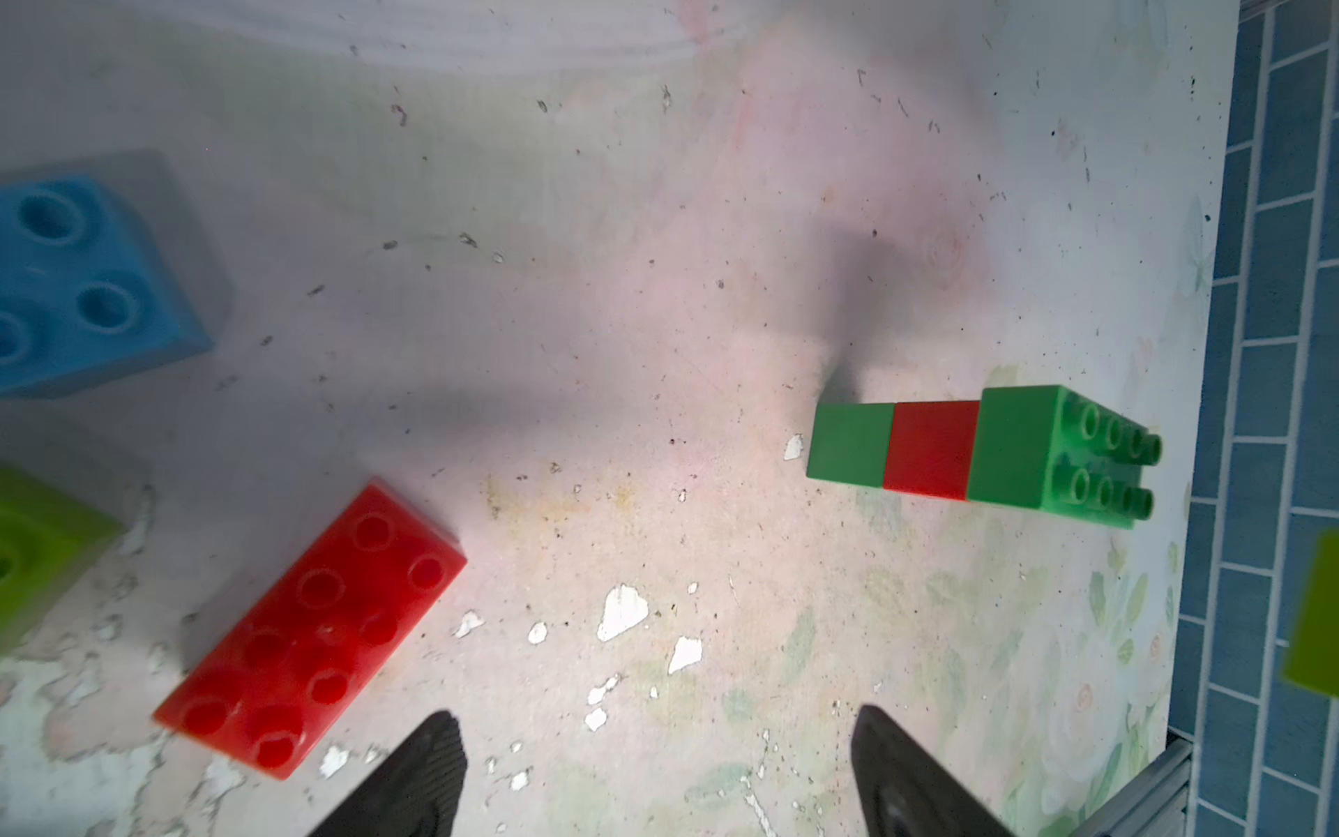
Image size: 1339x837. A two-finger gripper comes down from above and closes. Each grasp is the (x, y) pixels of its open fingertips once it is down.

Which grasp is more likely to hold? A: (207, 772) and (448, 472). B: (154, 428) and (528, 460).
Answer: A

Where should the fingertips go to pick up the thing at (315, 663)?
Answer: [[236, 547], [418, 664]]

